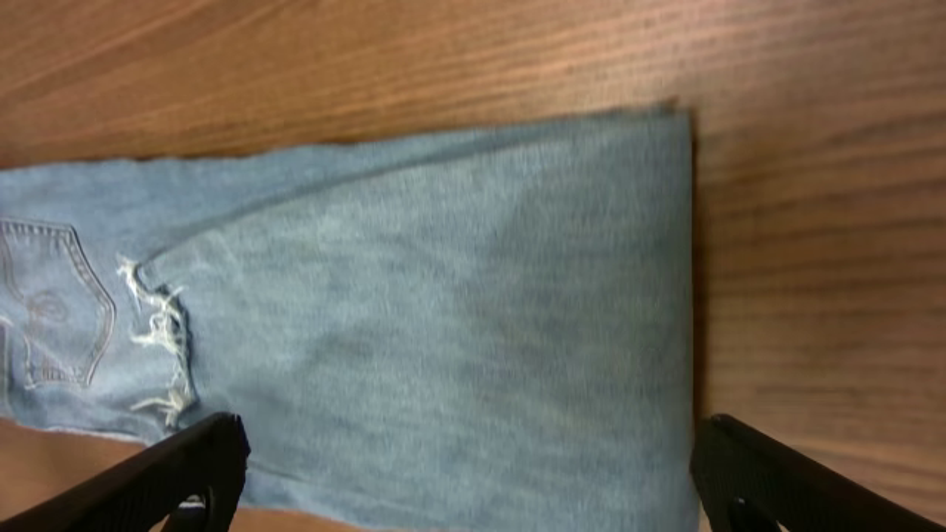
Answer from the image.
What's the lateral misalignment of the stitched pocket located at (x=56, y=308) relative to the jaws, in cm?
29.1 cm to the left
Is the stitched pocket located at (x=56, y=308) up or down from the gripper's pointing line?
down
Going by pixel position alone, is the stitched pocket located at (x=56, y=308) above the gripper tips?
yes
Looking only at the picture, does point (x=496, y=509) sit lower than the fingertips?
yes
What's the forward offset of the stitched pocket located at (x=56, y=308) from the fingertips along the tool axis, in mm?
approx. 216 mm
